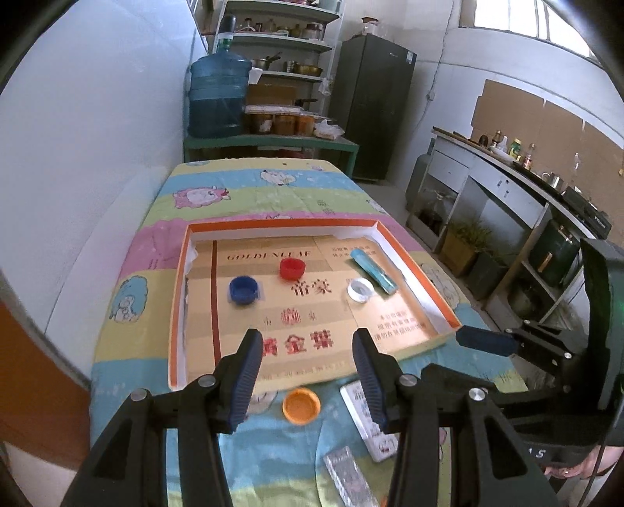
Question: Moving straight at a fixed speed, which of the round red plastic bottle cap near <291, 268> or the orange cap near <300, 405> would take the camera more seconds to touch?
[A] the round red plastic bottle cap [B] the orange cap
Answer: A

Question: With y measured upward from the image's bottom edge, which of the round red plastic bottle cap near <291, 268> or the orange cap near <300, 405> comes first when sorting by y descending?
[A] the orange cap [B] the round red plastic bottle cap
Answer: B

